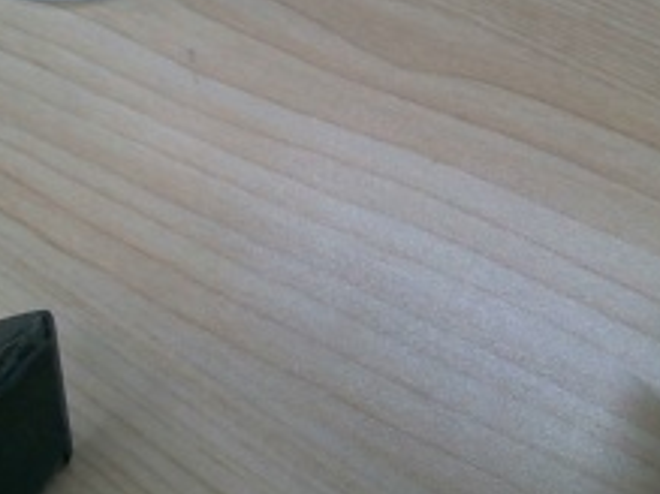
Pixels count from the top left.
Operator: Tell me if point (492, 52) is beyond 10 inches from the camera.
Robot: no
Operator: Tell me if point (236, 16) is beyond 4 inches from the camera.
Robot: yes
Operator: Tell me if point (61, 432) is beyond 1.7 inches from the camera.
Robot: yes
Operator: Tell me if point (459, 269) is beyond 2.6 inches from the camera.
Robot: yes
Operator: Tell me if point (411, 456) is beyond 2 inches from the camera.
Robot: yes
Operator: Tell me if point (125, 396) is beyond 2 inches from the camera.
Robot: yes
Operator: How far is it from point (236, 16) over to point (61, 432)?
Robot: 4 inches
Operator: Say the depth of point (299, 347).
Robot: 4 inches
